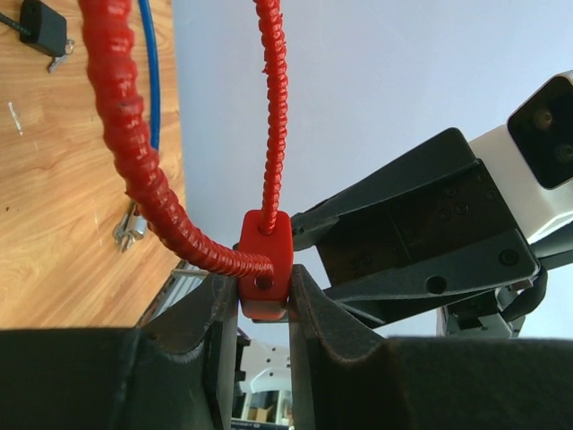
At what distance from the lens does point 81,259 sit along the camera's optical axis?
15.18 inches

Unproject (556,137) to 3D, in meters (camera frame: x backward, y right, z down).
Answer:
(-0.178, 0.120, -0.035)

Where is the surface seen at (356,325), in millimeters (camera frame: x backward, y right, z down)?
(-85, 15, 24)

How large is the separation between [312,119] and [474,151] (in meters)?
0.553

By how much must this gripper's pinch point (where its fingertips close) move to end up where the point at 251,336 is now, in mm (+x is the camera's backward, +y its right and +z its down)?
(-748, -75, 264)

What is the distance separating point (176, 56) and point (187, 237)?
72.3 cm

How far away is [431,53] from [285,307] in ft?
2.210

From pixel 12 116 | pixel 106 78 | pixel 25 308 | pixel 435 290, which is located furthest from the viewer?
pixel 25 308

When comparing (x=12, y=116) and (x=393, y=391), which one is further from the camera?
(x=12, y=116)

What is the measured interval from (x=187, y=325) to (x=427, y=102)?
2.355 feet

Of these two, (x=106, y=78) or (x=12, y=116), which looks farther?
(x=12, y=116)

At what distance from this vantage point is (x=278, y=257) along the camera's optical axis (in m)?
0.130

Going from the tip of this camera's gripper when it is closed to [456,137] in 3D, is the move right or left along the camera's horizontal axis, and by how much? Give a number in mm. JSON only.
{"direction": "right", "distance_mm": 89}

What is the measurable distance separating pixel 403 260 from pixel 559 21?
0.675m

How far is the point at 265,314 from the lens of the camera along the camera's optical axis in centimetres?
13.5

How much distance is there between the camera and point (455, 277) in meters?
0.172

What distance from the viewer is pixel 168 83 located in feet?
1.963

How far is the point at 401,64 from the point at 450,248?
1.903 ft

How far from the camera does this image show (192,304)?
0.094 meters

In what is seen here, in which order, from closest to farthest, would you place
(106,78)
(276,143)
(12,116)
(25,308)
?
1. (106,78)
2. (276,143)
3. (12,116)
4. (25,308)

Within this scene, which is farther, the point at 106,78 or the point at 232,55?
the point at 232,55

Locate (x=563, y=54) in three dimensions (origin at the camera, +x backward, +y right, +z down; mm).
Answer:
(-662, 459, -267)

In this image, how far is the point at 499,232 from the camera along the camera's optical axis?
0.597 feet

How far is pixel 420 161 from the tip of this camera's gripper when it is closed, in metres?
0.096

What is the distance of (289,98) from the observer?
0.720 metres

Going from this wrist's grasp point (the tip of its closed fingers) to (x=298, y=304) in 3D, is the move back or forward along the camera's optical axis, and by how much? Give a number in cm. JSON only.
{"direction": "back", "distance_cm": 4.6}

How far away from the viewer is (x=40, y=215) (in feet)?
1.054
